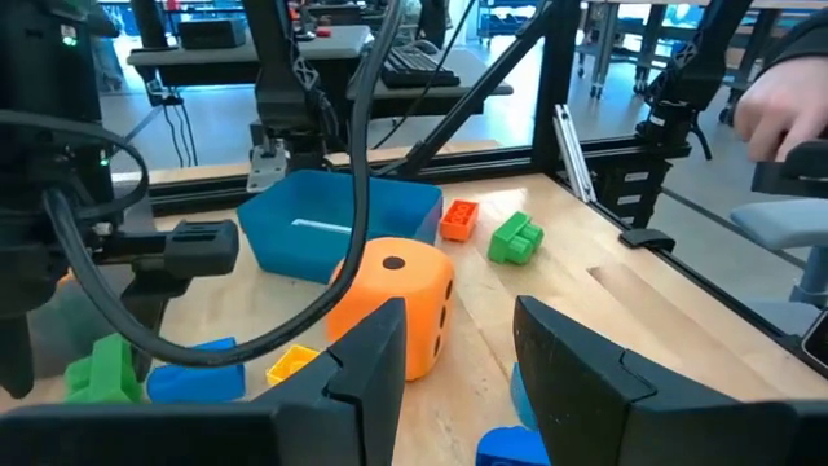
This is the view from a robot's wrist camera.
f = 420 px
the orange die located at [417, 288] distance to camera: 279 millimeters
the orange die located at [417, 288] lateral side: Left
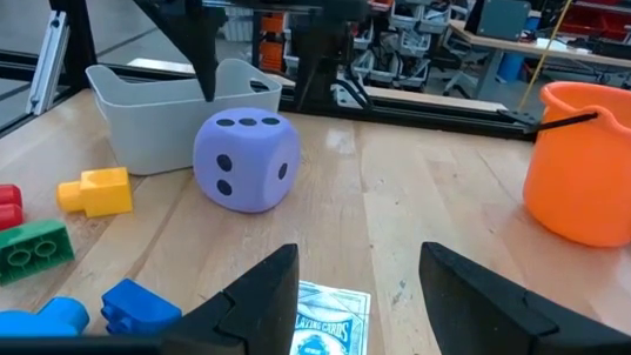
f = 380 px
the grey bin located at [155, 118] distance to camera: 369 millimeters
the grey bin located at [155, 118] lateral side: Left
